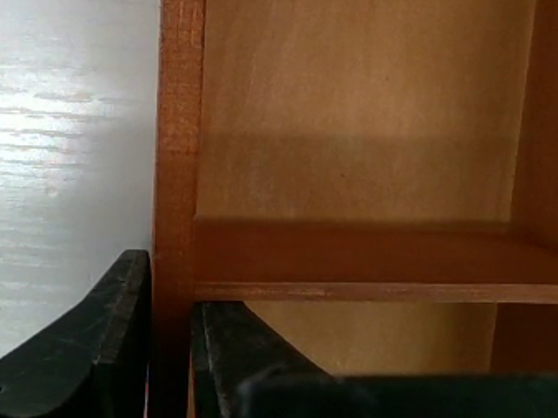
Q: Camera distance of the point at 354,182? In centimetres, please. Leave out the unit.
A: 20.1
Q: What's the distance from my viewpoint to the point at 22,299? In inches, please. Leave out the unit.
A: 7.4
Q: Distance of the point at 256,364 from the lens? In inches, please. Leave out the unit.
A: 3.2
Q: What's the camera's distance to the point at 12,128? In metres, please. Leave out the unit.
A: 0.178
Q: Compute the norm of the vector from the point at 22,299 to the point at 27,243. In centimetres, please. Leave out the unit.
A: 1.7
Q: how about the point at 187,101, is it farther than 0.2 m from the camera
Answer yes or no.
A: no
